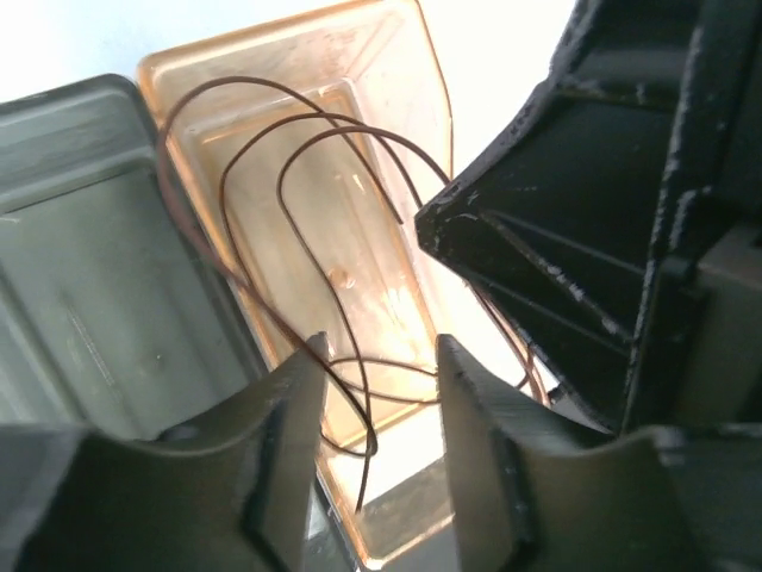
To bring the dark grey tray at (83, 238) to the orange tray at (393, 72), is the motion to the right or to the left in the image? right
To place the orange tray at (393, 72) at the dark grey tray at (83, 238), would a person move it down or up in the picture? down
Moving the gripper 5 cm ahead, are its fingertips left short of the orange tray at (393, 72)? yes
